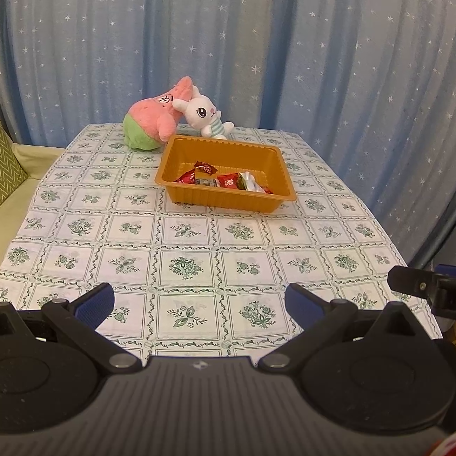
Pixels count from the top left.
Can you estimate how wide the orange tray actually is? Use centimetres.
27.0
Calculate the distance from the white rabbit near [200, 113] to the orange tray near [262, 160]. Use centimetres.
21.3
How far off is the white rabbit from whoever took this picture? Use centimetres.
66.3
